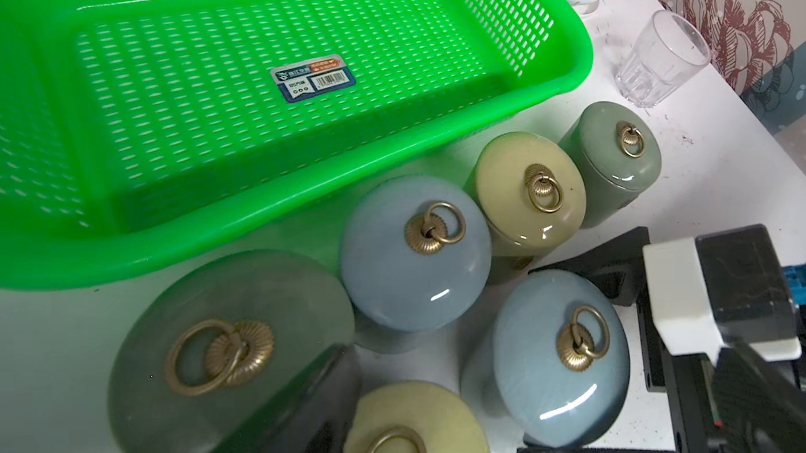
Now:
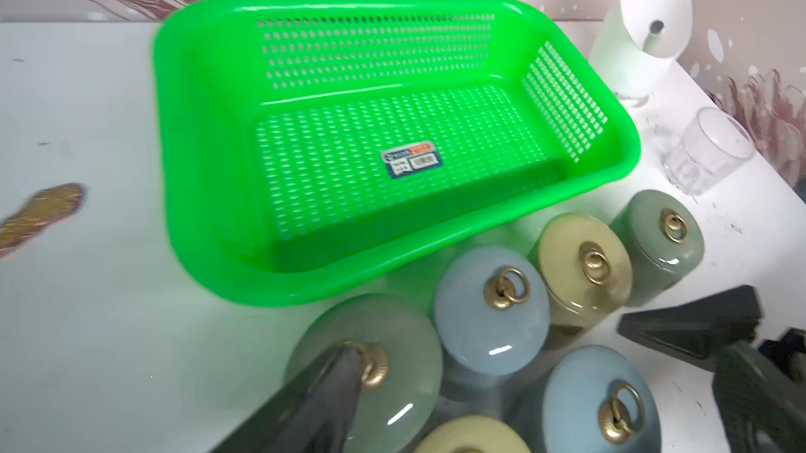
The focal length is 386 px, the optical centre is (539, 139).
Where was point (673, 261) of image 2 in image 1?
[629, 178]
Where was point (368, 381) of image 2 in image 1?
[242, 368]
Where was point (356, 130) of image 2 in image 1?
[233, 43]
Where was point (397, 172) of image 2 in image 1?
[294, 94]
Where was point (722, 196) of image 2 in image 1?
[674, 107]
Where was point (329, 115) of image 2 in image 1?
[190, 23]
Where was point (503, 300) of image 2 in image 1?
[431, 242]
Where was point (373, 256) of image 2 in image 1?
[243, 203]
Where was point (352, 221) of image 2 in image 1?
[236, 159]
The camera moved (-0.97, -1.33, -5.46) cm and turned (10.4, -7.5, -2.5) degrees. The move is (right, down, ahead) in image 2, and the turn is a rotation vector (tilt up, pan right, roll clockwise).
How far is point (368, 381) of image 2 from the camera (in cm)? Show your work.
In image 1: (242, 368)
Lens distortion: small, but non-square pixels can throw off triangulation
Estimated depth ≈ 19.7 cm
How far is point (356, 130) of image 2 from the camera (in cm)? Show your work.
In image 1: (233, 43)
Lens distortion: small
Without the rotation = (233, 43) rotated by (-10.4, 7.5, 2.5) degrees = (317, 109)
Shift in x = 317 - 356 = -39 px
Pixels from centre = 317 - 539 = -222 px
Depth = (focal length × move right - pixels from centre × move ahead) / shift = (386 × (-0.97) - (-222) × (-5.46)) / (-39) = (-374.42 - 1212.12) / (-39) = -1586.54 / (-39) = 40.7 cm
